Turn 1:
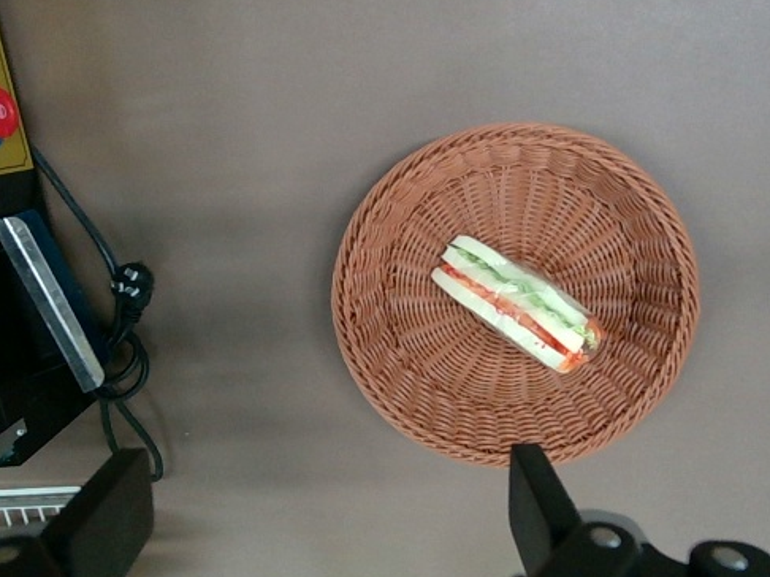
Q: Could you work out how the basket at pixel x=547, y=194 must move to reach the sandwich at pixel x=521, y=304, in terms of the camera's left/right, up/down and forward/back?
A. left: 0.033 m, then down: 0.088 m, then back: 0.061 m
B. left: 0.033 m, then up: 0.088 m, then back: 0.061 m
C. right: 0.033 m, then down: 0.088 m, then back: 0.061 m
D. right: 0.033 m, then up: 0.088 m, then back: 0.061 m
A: A
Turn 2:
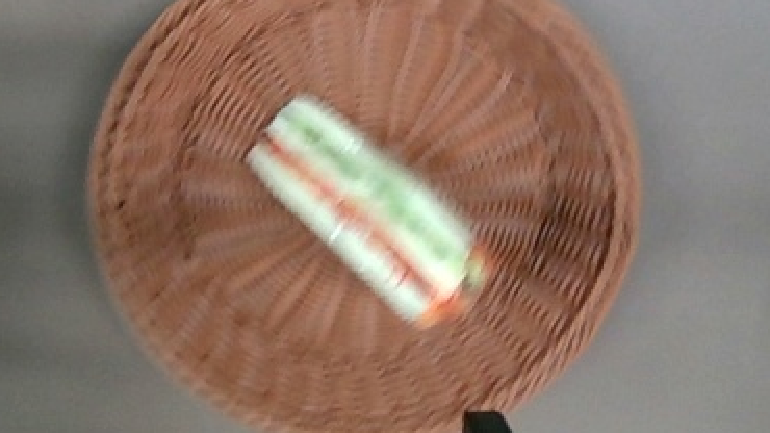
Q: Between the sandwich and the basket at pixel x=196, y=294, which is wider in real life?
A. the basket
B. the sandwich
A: A
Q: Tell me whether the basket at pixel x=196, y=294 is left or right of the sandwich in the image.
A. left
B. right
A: A
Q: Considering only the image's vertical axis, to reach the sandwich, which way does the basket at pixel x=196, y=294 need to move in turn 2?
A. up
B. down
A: A
